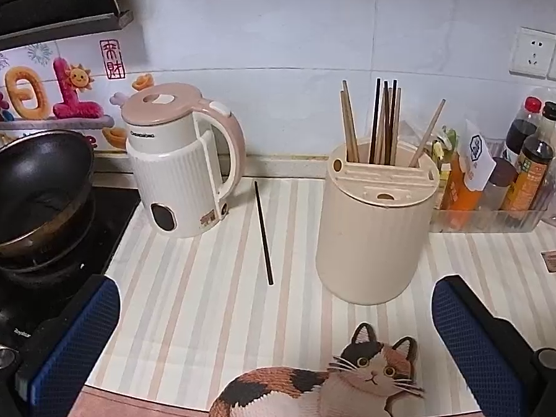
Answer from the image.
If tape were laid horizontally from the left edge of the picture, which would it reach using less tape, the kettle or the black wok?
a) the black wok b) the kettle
a
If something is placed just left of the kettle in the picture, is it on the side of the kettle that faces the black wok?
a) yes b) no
a
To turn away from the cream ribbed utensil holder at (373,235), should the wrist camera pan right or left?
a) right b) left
b
